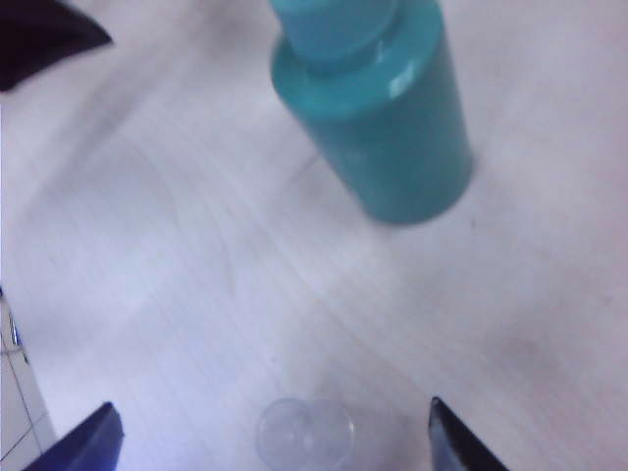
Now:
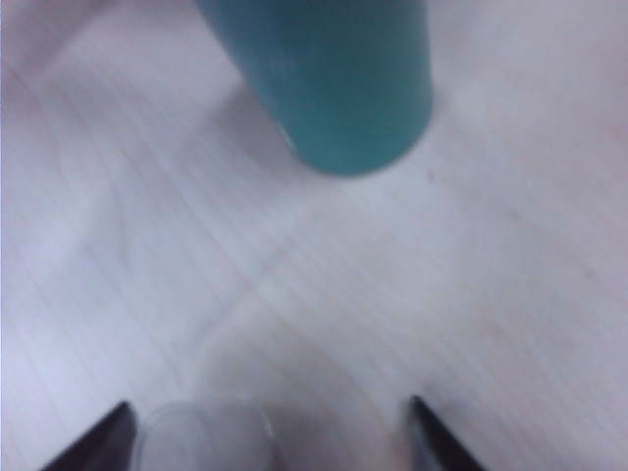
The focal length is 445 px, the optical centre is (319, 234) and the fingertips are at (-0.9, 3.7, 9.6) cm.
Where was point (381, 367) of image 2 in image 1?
[436, 374]
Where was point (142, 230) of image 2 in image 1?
[242, 266]
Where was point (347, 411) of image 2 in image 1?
[412, 410]
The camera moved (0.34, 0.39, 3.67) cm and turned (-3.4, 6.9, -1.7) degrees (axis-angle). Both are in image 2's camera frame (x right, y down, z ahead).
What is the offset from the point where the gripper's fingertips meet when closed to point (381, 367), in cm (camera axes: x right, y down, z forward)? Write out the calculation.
Same point in image 1: (436, 374)
Lens distortion: small
With the camera's turn undone = (436, 374) rotated by (3.4, -6.9, 1.7) degrees = (375, 345)
Shift in y = 345 - 367 = -22 px
Pixels from centre = 345 - 234 = 111 px
Depth = (focal length * move down - pixels from centre * move ahead) / shift = (445 * 0.39 - 111 * 3.67) / (-22) = (173.55 - 407.37) / (-22) = -233.82 / (-22) = 10.6 cm
Right of the camera = (x - centre x) * depth / focal length = (381 - 319) * 10.6 / 445 = 1.5 cm
Down from the camera = (y - centre y) * depth / focal length = (367 - 234) * 10.6 / 445 = 3.2 cm
Offset = (right, down, depth) - fingertips = (1.5, 3.2, 10.6) - (-0.9, 3.7, 9.6) = (2.4, -0.5, 1.0) cm
Between the fingers? maybe
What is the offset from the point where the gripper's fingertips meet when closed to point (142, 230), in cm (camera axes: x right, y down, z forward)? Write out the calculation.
Same point in image 1: (242, 266)
Lens distortion: small
With the camera's turn undone = (242, 266) rotated by (3.4, -6.9, 1.7) degrees = (185, 237)
Shift in x = 185 - 142 = 43 px
Pixels from centre = 185 - 319 = -134 px
Depth = (focal length * move right - pixels from centre * move ahead) / shift = (445 * 0.34 - (-134) * 3.67) / 43 = (151.3 - (-491.78)) / 43 = 643.08 / 43 = 15.0 cm
Right of the camera = (x - centre x) * depth / focal length = (142 - 319) * 15.0 / 445 = -6.0 cm
Down from the camera = (y - centre y) * depth / focal length = (230 - 234) * 15.0 / 445 = -0.1 cm
Offset = (right, down, depth) - fingertips = (-6.0, -0.1, 15.0) - (-0.9, 3.7, 9.6) = (-5.1, -3.8, 5.4) cm
Between the fingers? no
